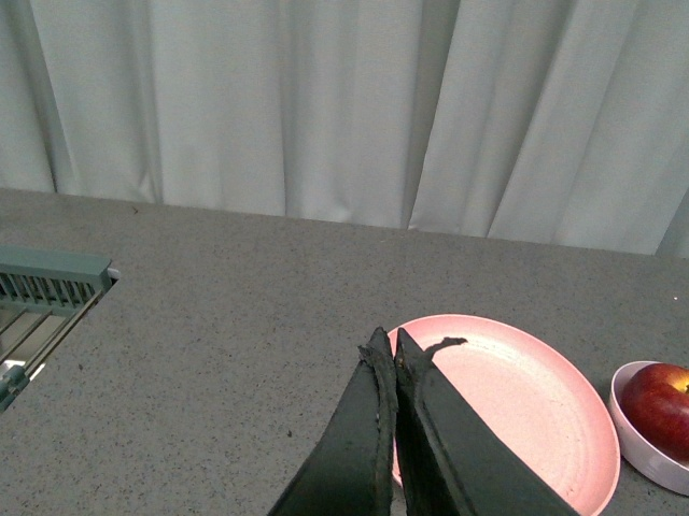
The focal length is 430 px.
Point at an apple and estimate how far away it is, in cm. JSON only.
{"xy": [654, 403], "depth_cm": 35.6}
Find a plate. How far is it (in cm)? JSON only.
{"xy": [530, 395], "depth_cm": 42.2}
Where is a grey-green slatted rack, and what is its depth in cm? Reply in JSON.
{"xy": [48, 287], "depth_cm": 58.5}
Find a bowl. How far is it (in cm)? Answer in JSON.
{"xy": [654, 464], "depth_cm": 35.0}
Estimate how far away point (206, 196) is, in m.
0.716
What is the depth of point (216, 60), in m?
0.583
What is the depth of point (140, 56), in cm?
60.6
